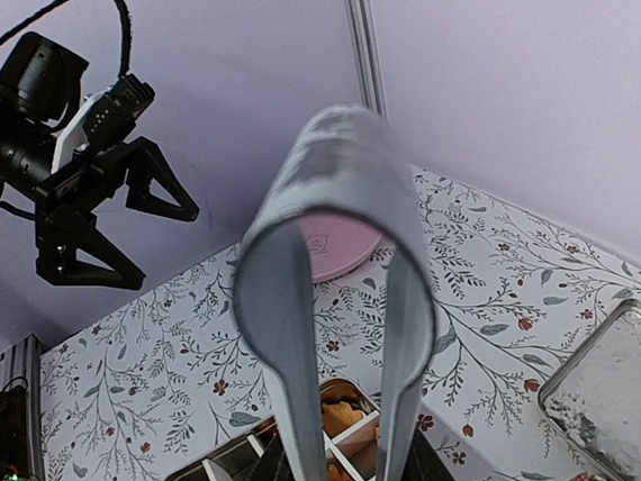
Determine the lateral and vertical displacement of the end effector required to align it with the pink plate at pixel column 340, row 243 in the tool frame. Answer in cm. left 0.4 / down 12.6
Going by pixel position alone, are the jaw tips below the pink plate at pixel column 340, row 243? yes
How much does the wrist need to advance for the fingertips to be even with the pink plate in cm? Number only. 40.9
